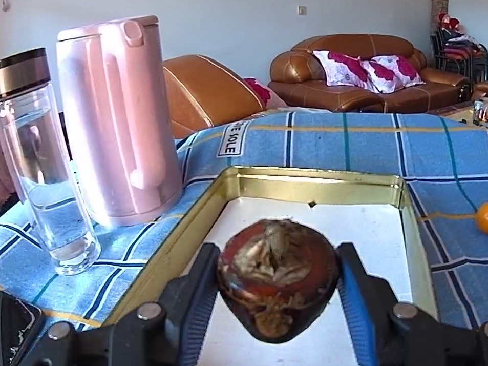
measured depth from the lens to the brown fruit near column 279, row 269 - 9.7 cm
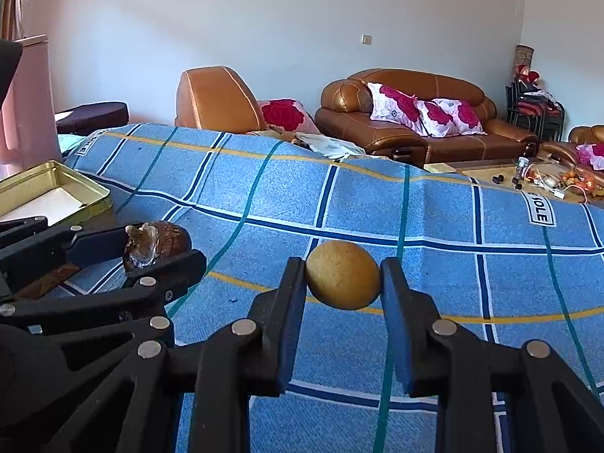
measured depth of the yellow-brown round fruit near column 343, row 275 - 10.7 cm
